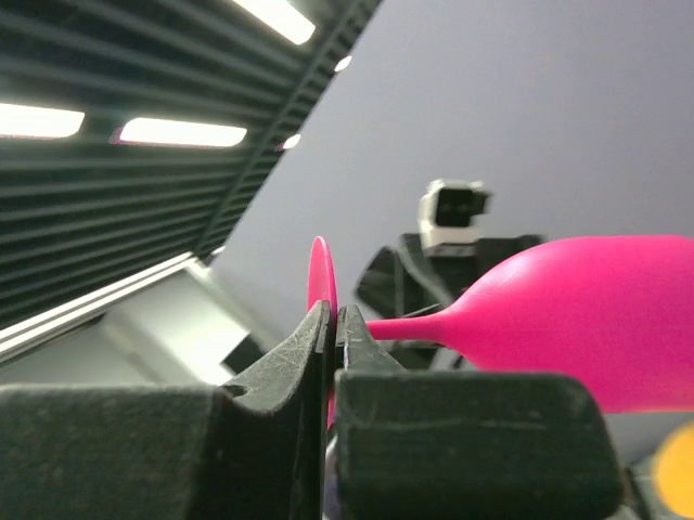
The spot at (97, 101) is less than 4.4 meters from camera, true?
Yes.
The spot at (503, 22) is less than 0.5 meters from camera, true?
No.
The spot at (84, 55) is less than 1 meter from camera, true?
No.
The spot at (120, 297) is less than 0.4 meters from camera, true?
No.
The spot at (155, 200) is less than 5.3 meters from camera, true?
Yes.
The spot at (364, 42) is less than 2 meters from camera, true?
Yes.
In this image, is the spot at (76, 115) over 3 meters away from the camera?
No.
